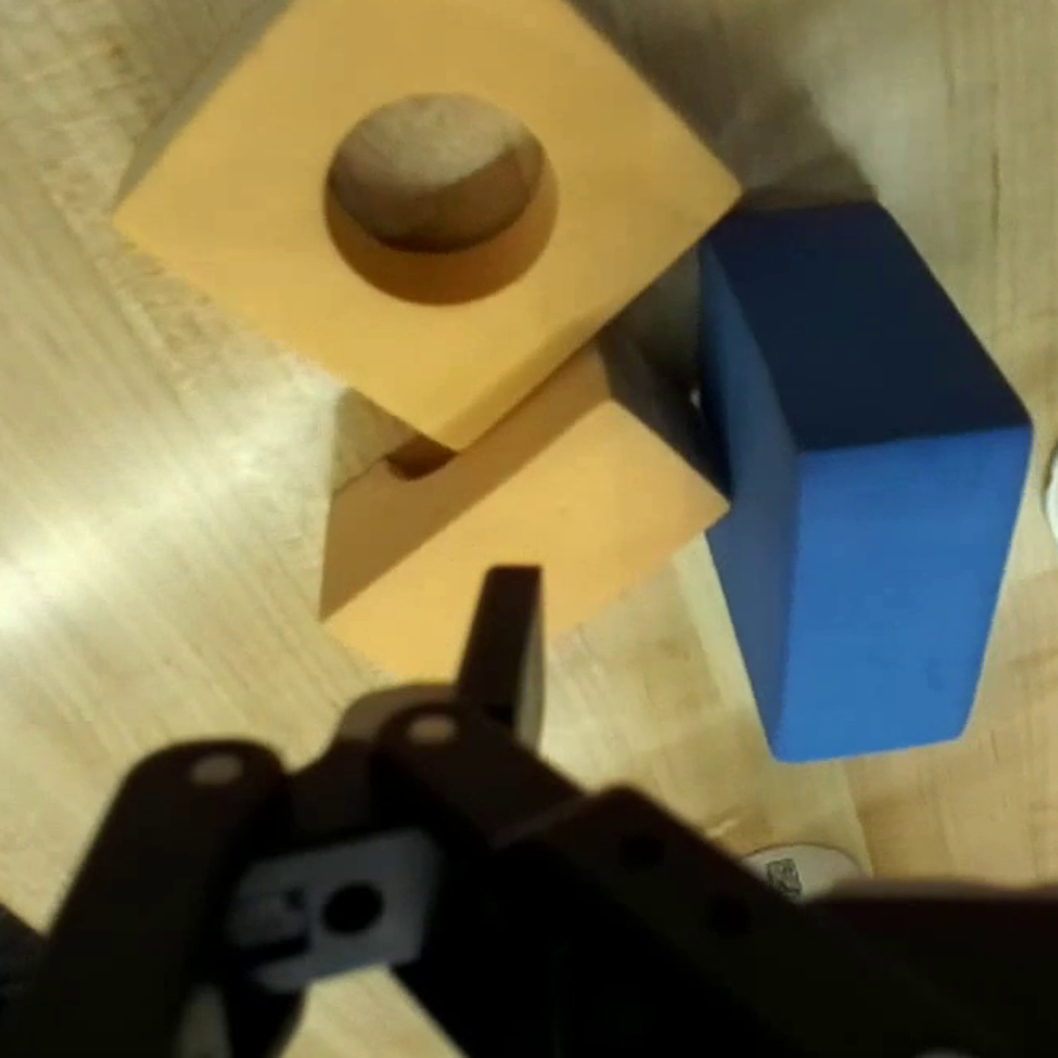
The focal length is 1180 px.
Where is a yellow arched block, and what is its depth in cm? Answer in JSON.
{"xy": [413, 12], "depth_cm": 17.5}
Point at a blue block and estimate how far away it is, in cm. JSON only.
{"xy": [869, 421], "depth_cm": 18.3}
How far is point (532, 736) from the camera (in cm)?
13.4
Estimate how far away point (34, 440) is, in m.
0.24
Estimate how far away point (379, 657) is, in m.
0.24
